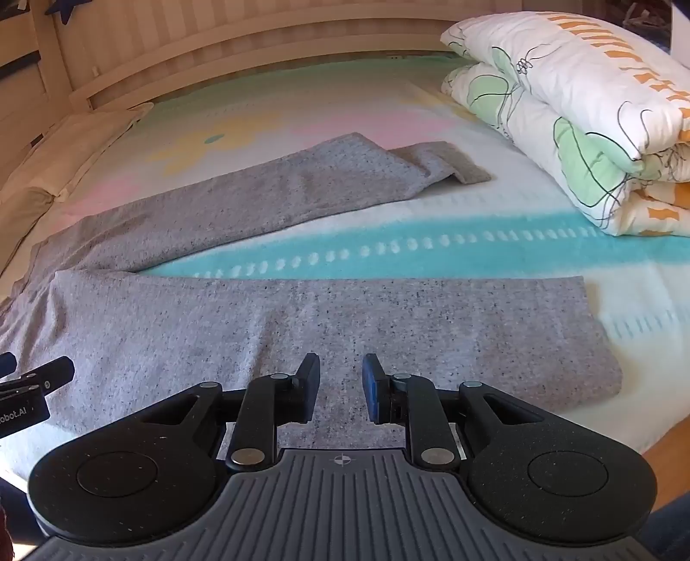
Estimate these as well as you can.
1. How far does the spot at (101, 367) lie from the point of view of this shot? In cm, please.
About 25.5 centimeters.
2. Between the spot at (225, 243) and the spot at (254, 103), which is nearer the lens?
The spot at (225, 243).
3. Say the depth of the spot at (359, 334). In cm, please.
About 25.9 centimeters.
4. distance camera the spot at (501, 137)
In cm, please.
About 49.1 centimeters.
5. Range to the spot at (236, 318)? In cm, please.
About 28.5 centimeters.
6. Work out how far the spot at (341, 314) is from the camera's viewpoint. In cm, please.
About 27.3 centimeters.
